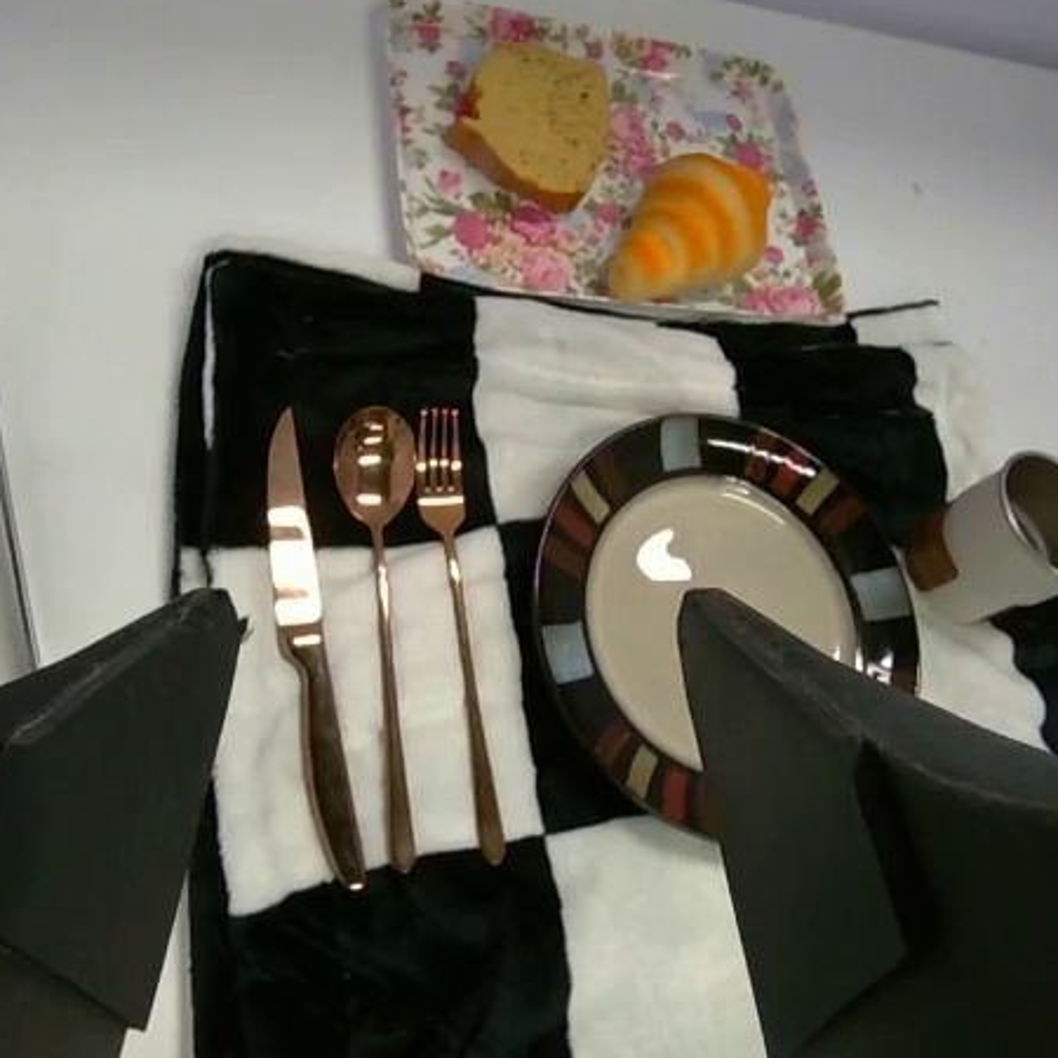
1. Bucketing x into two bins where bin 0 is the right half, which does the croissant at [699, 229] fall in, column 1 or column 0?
Column 0.
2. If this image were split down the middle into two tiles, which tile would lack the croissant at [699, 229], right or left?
Left.
